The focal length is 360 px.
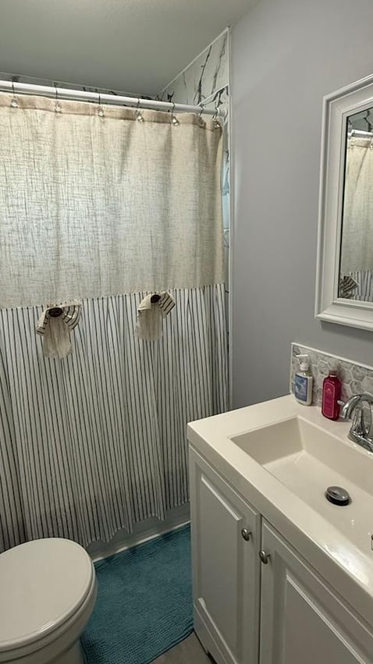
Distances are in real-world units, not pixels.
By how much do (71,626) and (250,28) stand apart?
221 centimetres

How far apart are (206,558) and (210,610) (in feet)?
0.64

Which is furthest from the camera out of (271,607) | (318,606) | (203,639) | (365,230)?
(203,639)

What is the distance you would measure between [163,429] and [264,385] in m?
0.55

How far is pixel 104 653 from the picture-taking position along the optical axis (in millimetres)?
1396

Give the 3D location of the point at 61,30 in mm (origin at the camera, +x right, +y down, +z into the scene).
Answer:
(-527, -1271, 1429)

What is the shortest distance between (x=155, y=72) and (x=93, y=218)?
1.06 metres

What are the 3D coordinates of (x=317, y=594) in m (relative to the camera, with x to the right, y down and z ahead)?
(0.27, 0.55, 0.79)

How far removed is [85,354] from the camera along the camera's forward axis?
1543 millimetres

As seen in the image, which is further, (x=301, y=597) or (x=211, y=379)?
(x=211, y=379)

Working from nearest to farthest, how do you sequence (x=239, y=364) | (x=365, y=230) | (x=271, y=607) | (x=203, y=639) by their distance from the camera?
1. (x=271, y=607)
2. (x=365, y=230)
3. (x=203, y=639)
4. (x=239, y=364)

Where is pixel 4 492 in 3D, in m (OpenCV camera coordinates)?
(-0.77, 0.67, 1.50)

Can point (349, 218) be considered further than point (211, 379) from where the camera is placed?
No

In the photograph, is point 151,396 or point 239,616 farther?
point 151,396

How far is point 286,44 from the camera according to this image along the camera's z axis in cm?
127

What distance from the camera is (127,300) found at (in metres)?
1.57

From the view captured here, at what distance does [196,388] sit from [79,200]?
1.04 meters

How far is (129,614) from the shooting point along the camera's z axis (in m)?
1.53

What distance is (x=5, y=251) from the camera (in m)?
1.29

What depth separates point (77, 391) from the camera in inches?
61.3

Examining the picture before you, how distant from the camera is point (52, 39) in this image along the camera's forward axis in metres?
1.49

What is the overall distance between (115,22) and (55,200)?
79 cm

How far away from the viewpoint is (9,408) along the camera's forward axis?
1441 mm
